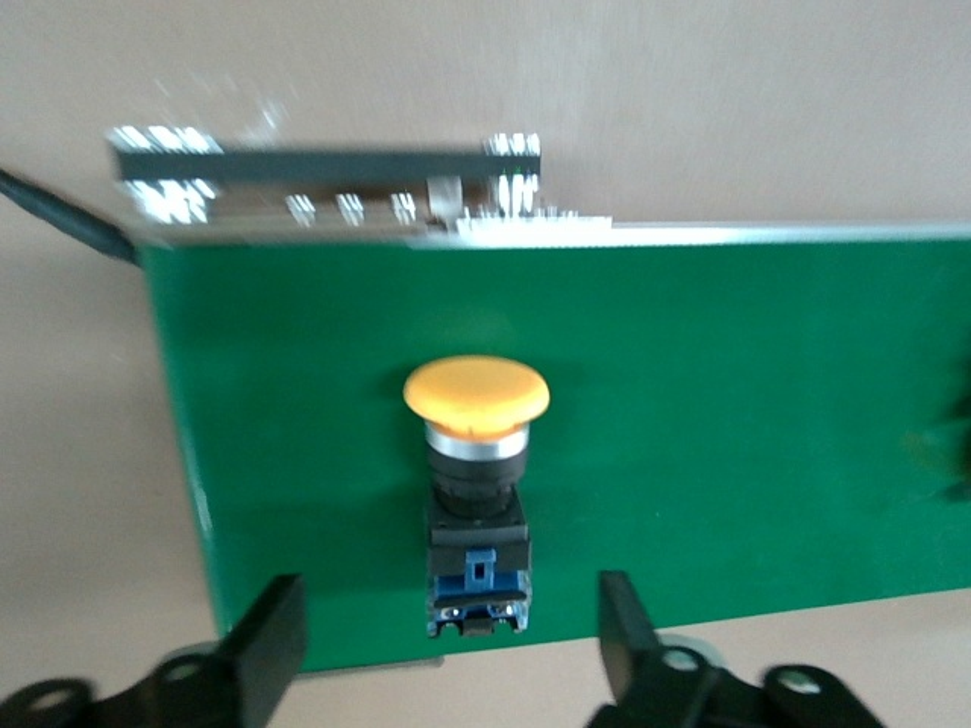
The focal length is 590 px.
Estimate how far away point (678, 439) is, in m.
0.196
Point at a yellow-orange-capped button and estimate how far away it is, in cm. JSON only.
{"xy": [477, 398], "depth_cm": 16.1}
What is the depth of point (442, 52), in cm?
21.2
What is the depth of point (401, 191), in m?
0.180
